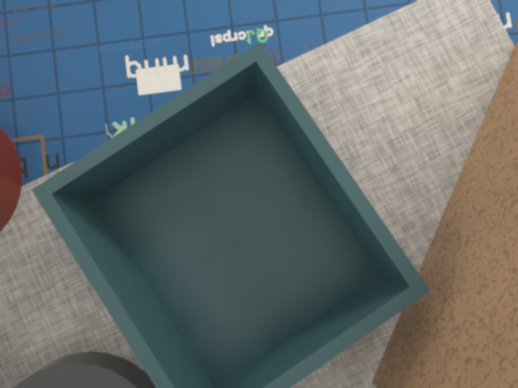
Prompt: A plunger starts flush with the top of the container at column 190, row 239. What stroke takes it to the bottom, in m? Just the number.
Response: 0.058

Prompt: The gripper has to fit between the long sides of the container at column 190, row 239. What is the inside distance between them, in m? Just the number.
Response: 0.128

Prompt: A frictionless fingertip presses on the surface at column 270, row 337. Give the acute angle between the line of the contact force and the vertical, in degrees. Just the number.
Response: 0

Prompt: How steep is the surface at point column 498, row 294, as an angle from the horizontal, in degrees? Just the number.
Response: 90

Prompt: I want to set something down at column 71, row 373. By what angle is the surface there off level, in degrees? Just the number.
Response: 0

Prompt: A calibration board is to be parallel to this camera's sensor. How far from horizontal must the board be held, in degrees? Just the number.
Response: 4

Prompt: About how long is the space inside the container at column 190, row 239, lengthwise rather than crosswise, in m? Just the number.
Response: 0.143

